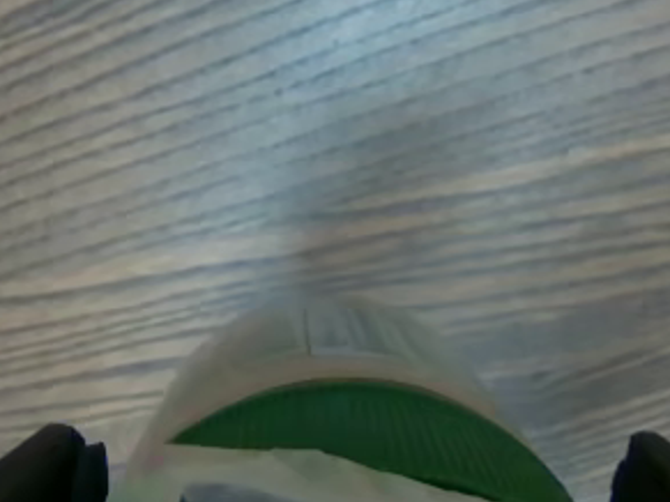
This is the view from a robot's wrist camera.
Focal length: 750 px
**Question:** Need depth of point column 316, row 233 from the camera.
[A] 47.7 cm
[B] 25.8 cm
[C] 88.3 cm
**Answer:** [B]

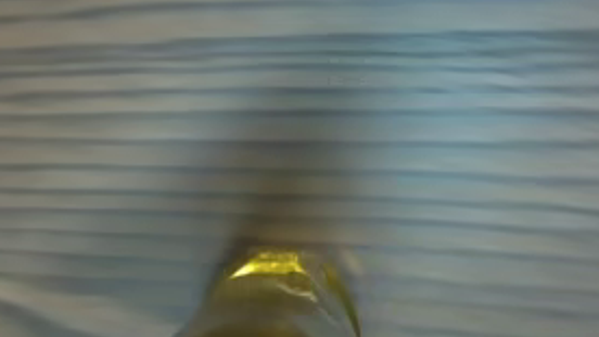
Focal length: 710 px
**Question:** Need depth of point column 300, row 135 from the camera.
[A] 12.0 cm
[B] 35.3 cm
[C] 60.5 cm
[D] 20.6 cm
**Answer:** [D]

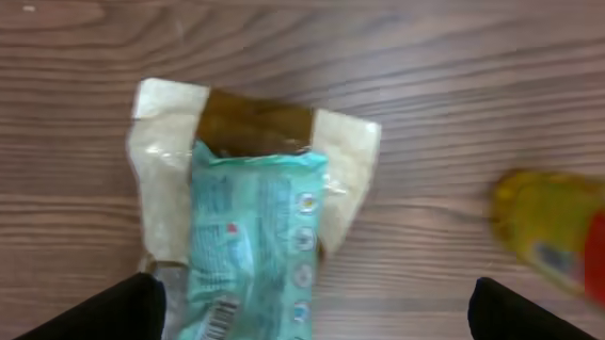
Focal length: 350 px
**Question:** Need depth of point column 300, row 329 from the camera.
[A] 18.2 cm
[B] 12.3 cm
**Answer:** [A]

